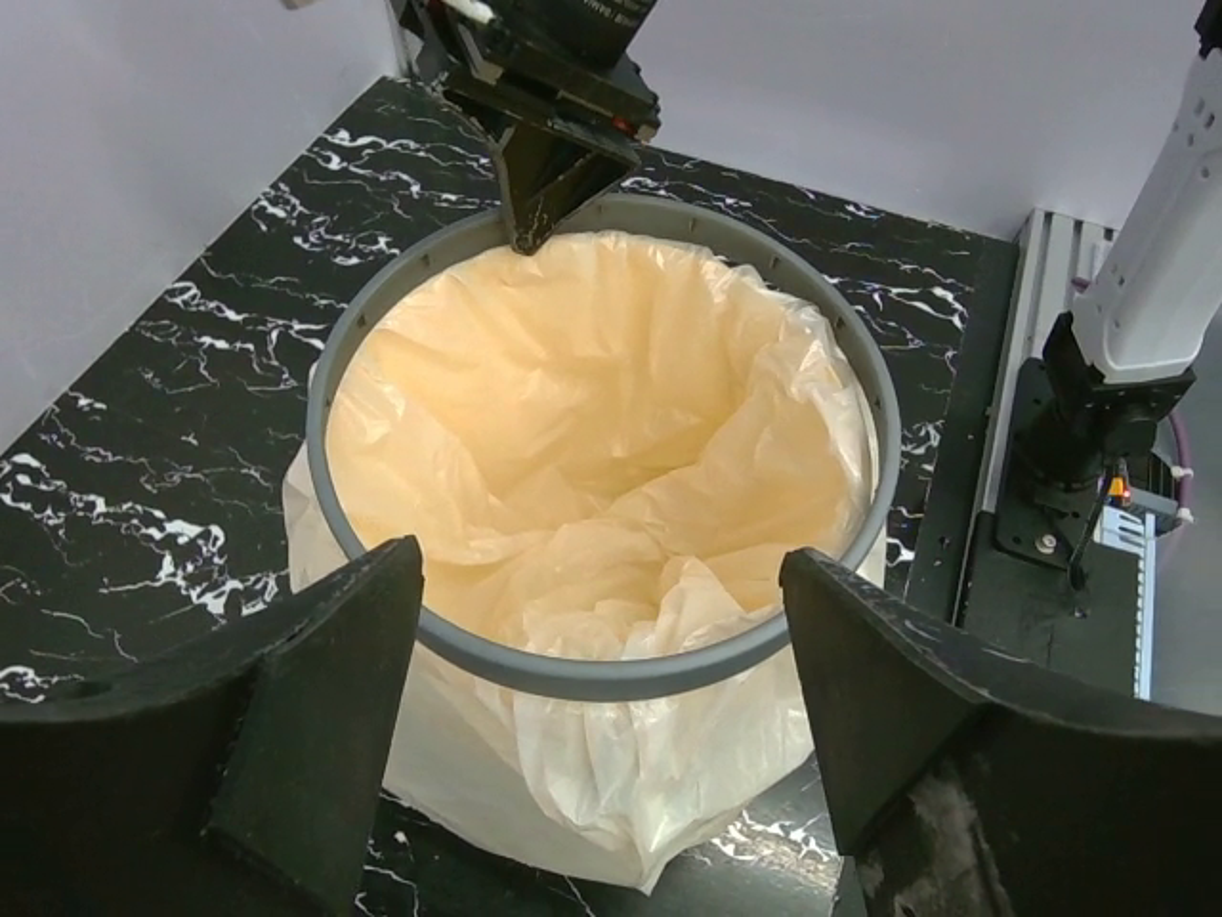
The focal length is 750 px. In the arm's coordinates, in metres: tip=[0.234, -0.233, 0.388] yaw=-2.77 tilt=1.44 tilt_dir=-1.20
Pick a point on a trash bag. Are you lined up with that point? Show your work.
Trash bag: at (604, 425)
Going straight down, the gripper lands at: (605, 722)
Gap right in the picture ~ -0.004 m
Gap up in the picture ~ 0.218 m
Picture right, in the arm's axes = (cos(yaw), sin(yaw)) = (cos(-2.77), sin(-2.77)) = (-0.932, -0.363)
Picture up, in the arm's axes = (-sin(yaw), cos(yaw)) = (0.363, -0.932)
Move = gap right * picture right + gap up * picture up = -0.004 * (-0.932, -0.363) + 0.218 * (0.363, -0.932) = (0.083, -0.202) m
New position = tip + move = (0.234, -0.233) + (0.083, -0.202) = (0.317, -0.435) m
Distance to move = sqrt(0.083**2 + (-0.202)**2) = 0.218 m
Lined up (within 0.02 m)? 0.218 >= 0.02, so no
